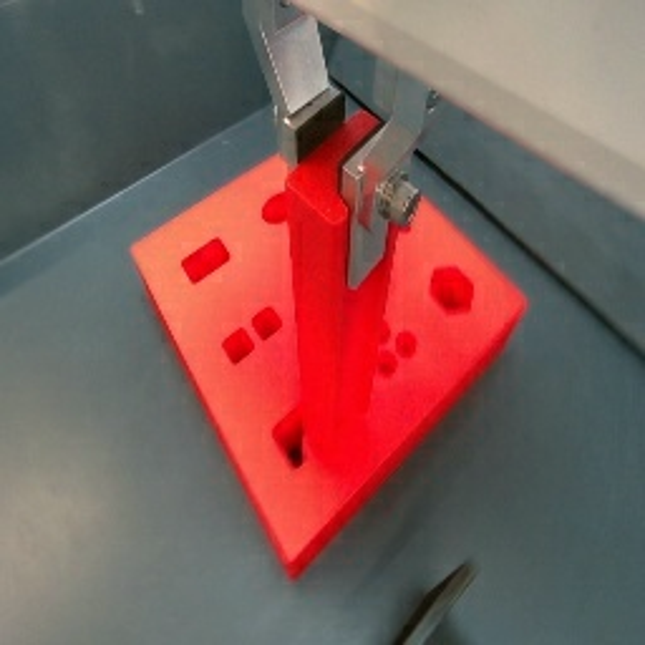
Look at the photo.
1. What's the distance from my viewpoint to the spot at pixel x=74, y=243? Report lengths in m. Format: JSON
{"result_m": 0.392}
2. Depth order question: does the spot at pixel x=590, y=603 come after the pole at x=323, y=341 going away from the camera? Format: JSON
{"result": true}
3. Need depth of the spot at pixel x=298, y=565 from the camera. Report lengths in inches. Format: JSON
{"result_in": 9.4}
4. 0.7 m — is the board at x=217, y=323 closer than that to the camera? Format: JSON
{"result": true}
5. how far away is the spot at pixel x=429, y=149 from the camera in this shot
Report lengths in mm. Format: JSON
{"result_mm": 443}
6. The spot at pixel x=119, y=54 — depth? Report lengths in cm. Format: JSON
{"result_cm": 37.7}
